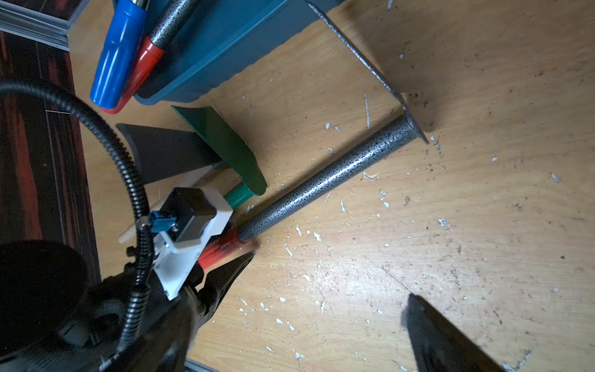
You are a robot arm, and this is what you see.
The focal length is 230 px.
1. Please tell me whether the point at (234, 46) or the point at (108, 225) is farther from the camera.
the point at (108, 225)
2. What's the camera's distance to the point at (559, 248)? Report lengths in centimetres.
~16.5 cm
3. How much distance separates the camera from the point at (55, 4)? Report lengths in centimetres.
~56.6 cm
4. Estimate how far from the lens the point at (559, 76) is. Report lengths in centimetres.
~15.5 cm
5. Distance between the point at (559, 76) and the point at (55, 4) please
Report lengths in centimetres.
~96.2 cm
